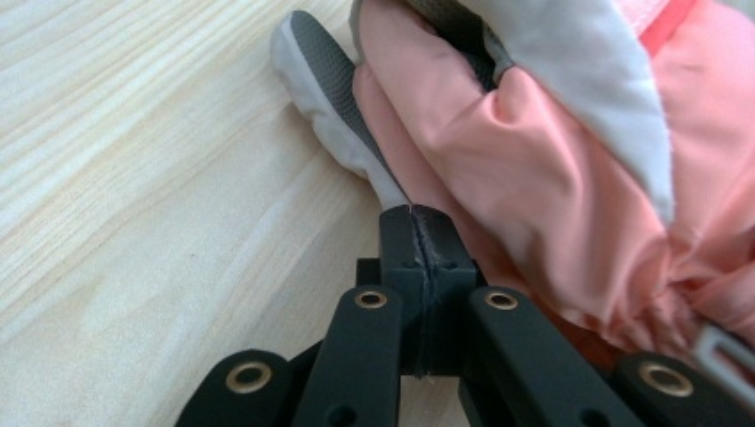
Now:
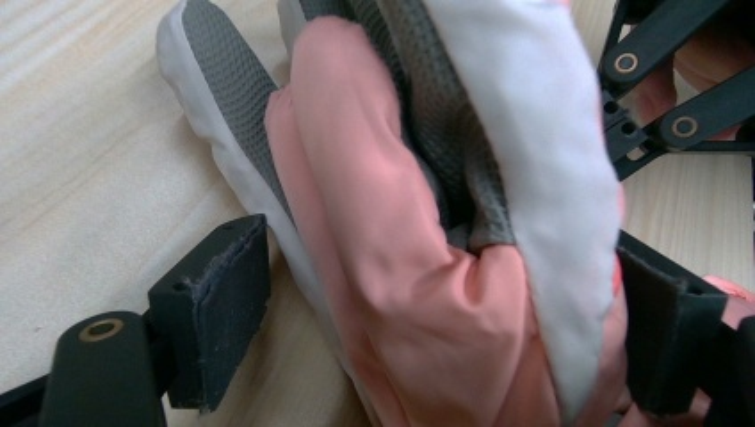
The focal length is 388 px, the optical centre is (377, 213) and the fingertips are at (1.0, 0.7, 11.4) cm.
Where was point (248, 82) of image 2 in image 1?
[339, 66]
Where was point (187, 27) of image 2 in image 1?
[294, 30]
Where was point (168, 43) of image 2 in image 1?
[279, 44]
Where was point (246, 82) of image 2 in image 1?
[338, 66]
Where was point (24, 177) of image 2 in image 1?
[182, 150]
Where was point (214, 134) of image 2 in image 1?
[316, 106]
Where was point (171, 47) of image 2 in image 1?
[282, 46]
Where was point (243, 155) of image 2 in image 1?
[339, 119]
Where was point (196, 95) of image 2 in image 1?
[302, 79]
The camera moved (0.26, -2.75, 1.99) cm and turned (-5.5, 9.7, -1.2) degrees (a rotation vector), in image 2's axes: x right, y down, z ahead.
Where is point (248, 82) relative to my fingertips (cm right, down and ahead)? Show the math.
Same point in image 1: (339, 66)
Lens distortion: small
Corrected for the turn = (339, 66) rotated by (5.5, -9.7, 1.2) degrees = (271, 14)
Parallax in y = 14 - 82 = -68 px
Pixels from centre = 14 - 213 = -199 px
Depth = (focal length · move down - pixels from centre · move ahead) / parallax = (388 · (-2.75) - (-199) · 1.99) / (-68) = (-1067 - (-396.01)) / (-68) = -670.99 / (-68) = 9.9 cm
Right of the camera = (x - centre x) · depth / focal length = (248 - 377) · 9.9 / 388 = -3.3 cm
Down from the camera = (y - centre y) · depth / focal length = (82 - 213) · 9.9 / 388 = -3.3 cm
Offset = (right, down, depth) - fingertips = (-3.3, -3.3, 9.9) - (1.0, 0.7, 11.4) = (-4.3, -4.0, -1.5) cm
Between the fingers? no
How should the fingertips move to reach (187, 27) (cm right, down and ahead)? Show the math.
Same point in image 1: (294, 30)
Lens distortion: small
Corrected for the turn = (294, 30) rotated by (5.5, -9.7, 1.2) degrees = (220, -32)
Parallax in y = -32 - 27 = -59 px
Pixels from centre = -32 - 213 = -245 px
Depth = (focal length · move down - pixels from centre · move ahead) / parallax = (388 · (-2.75) - (-245) · 1.99) / (-59) = (-1067 - (-487.55)) / (-59) = -579.45 / (-59) = 9.8 cm
Right of the camera = (x - centre x) · depth / focal length = (187 - 377) · 9.8 / 388 = -4.8 cm
Down from the camera = (y - centre y) · depth / focal length = (27 - 213) · 9.8 / 388 = -4.7 cm
Offset = (right, down, depth) - fingertips = (-4.8, -4.7, 9.8) - (1.0, 0.7, 11.4) = (-5.8, -5.4, -1.6) cm
Between the fingers? no
